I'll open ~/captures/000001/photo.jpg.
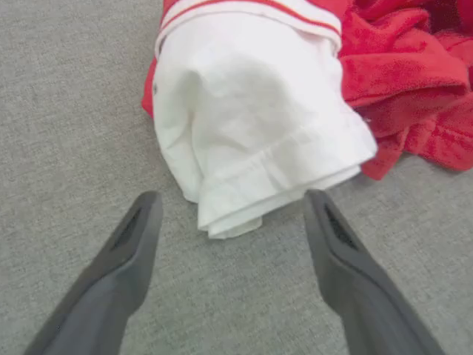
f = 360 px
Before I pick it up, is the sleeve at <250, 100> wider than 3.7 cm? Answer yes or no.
yes
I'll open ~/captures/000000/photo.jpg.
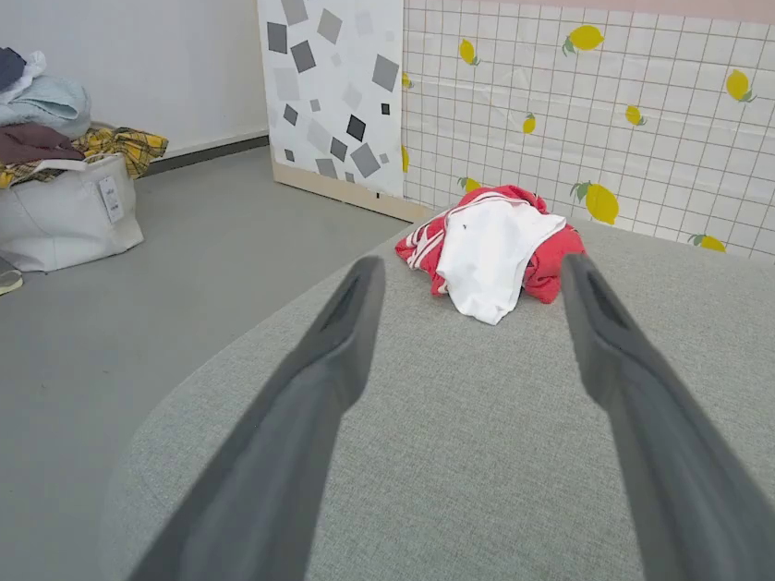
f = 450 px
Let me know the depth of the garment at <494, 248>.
about 39.4 cm
